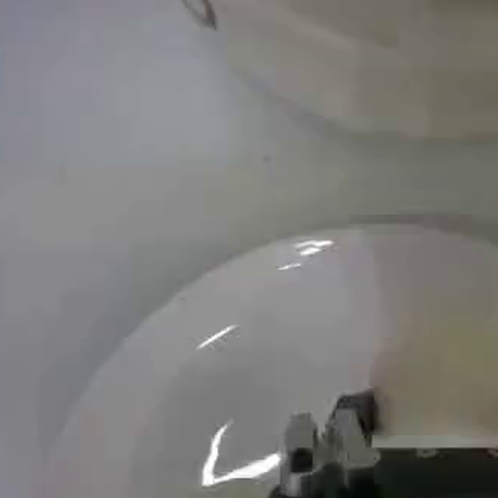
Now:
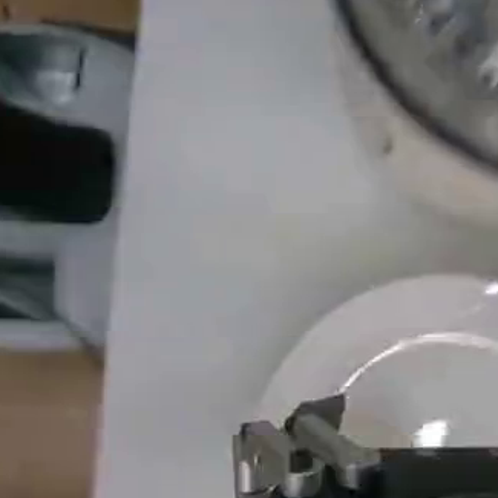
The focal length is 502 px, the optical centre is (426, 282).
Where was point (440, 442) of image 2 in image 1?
out of view
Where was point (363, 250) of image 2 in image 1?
[221, 205]
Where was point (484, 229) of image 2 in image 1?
[423, 149]
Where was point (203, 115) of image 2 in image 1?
out of view
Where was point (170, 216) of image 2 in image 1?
out of view
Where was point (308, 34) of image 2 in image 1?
out of view
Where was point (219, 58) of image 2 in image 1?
out of view
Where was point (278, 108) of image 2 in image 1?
out of view
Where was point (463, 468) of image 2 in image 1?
on the gripper
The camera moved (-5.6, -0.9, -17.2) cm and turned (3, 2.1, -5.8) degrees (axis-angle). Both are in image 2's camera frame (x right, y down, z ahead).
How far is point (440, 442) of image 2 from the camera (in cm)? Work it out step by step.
Same point in image 1: out of view, so can't triangulate
Depth ≈ 41.1 cm
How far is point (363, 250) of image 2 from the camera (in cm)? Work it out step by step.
Same point in image 1: (221, 205)
Lens distortion: small
Without the rotation = (221, 205) rotated by (-3, -2.1, 5.8) degrees = (209, 209)
Parallax in x = 209 - 363 = -154 px
Pixels from centre = 209 - 426 = -217 px
Depth = (focal length · move right - pixels from centre · move ahead) / parallax = (502 · (-5.6) - (-217) · (-17.2)) / (-154) = (-2811.2 - 3732.4) / (-154) = -6543.6 / (-154) = 42.5 cm
